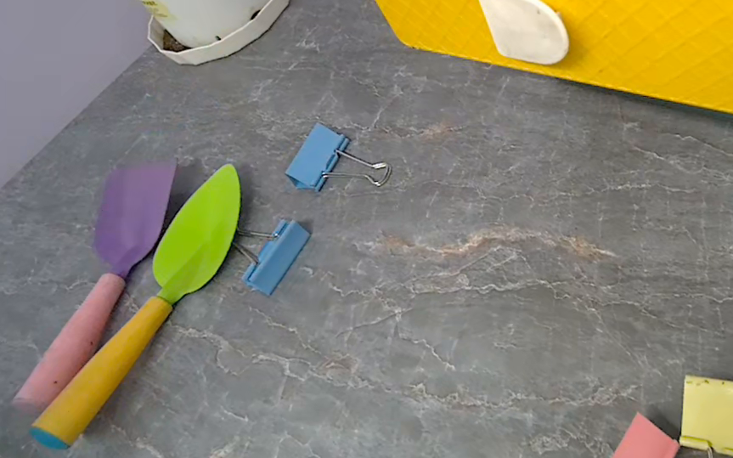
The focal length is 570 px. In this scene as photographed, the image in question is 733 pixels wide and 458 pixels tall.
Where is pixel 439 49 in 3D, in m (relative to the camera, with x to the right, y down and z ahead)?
(0.037, -0.083, 0.281)

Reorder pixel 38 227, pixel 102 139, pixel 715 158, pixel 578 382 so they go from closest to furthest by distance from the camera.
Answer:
pixel 578 382, pixel 715 158, pixel 38 227, pixel 102 139

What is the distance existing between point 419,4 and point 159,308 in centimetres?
31.1

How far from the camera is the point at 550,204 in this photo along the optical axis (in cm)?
38.3

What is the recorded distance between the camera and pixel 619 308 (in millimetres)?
324

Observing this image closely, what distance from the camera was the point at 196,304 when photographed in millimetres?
484

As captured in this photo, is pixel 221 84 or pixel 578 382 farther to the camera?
pixel 221 84

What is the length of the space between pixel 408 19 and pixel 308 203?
0.234m

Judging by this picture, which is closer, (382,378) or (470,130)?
(382,378)

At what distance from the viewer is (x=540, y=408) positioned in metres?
0.319

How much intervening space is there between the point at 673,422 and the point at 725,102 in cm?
17.1

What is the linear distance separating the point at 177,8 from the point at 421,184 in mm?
333

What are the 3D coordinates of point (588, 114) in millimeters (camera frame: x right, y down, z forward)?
(169, -82, 407)

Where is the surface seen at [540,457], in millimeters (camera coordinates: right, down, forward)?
(96, 117, 306)

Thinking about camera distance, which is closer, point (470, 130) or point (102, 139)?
point (470, 130)

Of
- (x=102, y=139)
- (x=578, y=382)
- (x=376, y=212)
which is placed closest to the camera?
(x=578, y=382)

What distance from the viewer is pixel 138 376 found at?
0.471 m

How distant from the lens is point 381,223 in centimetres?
44.4

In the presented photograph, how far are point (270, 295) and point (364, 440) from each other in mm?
136

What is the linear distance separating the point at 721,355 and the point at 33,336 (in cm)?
51.3

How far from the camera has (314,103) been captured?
555 millimetres

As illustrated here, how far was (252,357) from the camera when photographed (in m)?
0.433

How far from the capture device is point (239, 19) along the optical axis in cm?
64.3
